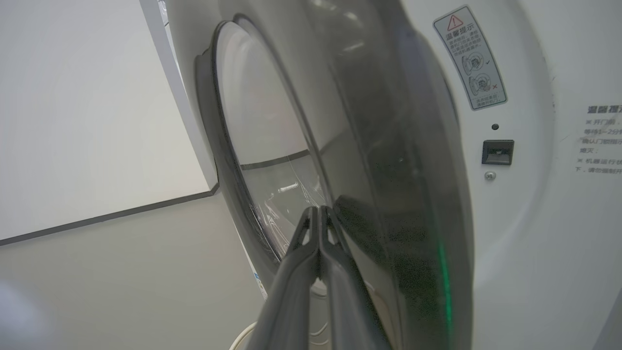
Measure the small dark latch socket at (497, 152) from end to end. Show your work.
True span ≈ 1.8 cm
Opposite edges: (497, 165), (498, 140)
Span in the image = √((498 - 497)² + (165 - 140)²) = 25 px
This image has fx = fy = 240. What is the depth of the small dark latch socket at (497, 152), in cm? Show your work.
Distance from the camera = focal length × true span / span in the image = 240 × 1.8 / 25 = 17.3 cm
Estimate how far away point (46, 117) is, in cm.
98.9
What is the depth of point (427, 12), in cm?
15.9
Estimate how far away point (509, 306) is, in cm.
18.9
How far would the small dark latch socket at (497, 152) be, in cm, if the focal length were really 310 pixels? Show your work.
Distance from the camera = focal length × true span / span in the image = 310 × 1.8 / 25 = 22.3 cm
